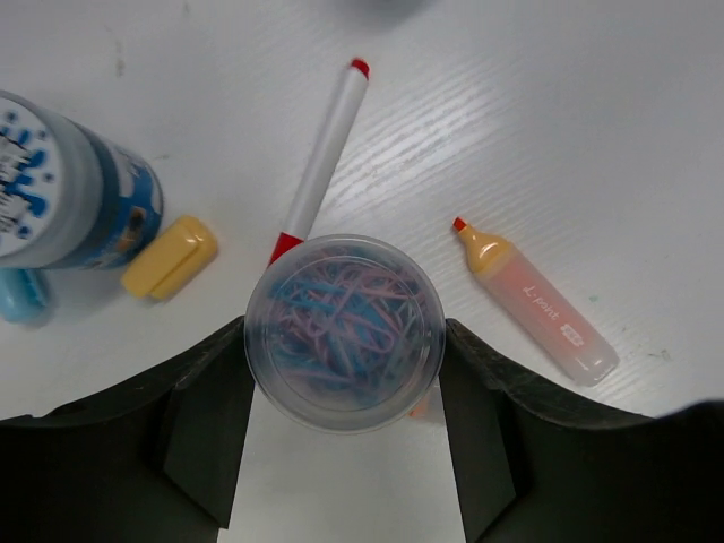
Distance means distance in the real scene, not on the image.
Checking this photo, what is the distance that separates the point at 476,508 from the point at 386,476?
0.131 metres

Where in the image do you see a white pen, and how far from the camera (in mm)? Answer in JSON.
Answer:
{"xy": [328, 147], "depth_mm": 216}

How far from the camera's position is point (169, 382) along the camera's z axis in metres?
0.089

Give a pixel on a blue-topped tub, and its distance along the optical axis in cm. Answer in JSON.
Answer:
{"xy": [68, 187], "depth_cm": 15.4}

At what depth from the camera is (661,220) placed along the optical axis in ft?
0.712

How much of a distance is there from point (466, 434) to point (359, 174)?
14.7cm

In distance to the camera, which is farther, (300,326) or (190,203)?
(190,203)

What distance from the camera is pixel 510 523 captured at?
78 millimetres

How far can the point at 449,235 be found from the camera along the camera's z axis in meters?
0.219

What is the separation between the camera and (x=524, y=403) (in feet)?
0.251

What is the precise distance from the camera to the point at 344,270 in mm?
131

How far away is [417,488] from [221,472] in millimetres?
139

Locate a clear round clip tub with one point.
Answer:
[345,296]

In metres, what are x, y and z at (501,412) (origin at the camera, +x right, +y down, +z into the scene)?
(0.024, 0.024, 0.079)

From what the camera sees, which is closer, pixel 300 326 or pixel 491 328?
pixel 300 326

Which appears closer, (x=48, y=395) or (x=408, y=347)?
(x=408, y=347)

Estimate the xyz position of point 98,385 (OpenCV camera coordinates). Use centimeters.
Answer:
(-13.5, 5.4, 22.3)

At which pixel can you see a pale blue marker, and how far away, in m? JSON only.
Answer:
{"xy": [17, 296], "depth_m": 0.208}

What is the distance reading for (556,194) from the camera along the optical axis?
0.716 feet

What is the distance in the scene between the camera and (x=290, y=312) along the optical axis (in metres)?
0.130

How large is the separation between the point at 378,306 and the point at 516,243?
0.117 metres
